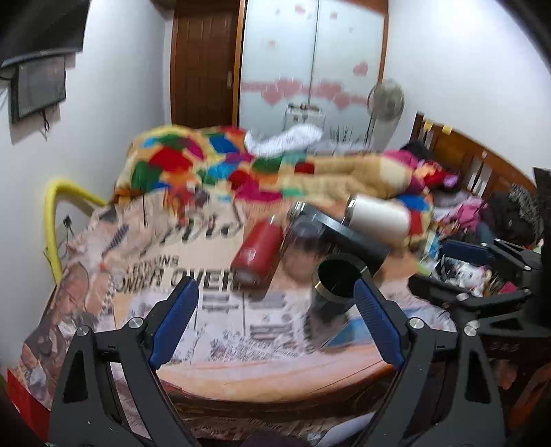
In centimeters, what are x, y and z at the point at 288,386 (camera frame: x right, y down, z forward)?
(1.6, 20.6, 21.0)

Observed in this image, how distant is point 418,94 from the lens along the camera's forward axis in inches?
49.29

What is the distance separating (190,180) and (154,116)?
81.71 inches

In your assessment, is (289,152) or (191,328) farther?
(289,152)

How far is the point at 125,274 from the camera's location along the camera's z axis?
36.5 cm

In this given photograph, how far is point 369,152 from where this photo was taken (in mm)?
864

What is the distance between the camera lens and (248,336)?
0.26m

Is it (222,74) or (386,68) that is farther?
(222,74)

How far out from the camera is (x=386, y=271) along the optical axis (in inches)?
14.17

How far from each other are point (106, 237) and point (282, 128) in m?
1.94

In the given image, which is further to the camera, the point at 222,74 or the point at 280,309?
the point at 222,74

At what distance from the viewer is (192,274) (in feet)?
1.10

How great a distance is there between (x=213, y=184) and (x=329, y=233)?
542 mm

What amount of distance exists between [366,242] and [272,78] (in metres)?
2.00

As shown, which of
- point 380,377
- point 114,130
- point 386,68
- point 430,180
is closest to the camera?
point 380,377

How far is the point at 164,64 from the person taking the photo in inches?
72.21

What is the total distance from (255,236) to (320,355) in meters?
0.21

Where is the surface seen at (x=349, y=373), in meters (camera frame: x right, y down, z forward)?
(0.100, 0.203, 0.222)

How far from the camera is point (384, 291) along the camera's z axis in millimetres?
326

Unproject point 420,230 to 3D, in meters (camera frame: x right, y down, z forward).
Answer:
(0.527, 0.027, 0.644)

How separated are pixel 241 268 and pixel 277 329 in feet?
0.34

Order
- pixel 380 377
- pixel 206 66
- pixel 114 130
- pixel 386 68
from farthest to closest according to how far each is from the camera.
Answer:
1. pixel 206 66
2. pixel 386 68
3. pixel 114 130
4. pixel 380 377

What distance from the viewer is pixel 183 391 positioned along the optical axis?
0.615 ft
